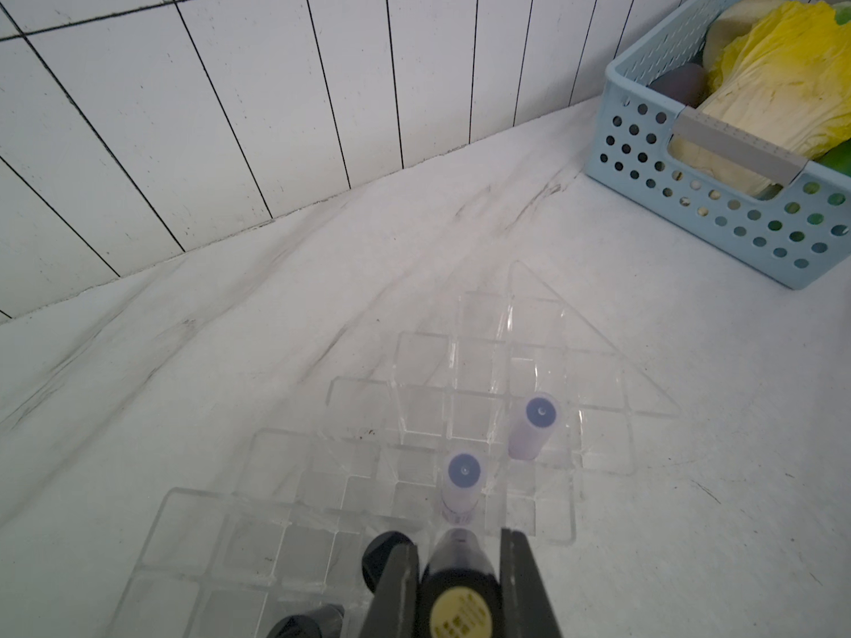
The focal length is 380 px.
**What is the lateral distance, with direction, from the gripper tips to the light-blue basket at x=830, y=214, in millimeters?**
241 millimeters to the right, roughly.

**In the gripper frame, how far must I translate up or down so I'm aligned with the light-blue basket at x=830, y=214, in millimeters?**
Move the gripper 49 millimeters up.

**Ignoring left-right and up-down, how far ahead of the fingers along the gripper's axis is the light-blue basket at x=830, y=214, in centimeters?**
17.8 centimeters more.

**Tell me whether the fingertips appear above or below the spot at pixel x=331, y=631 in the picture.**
The fingertips appear above the spot at pixel x=331, y=631 in the picture.

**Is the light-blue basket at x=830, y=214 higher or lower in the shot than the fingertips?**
The light-blue basket at x=830, y=214 is higher in the shot.

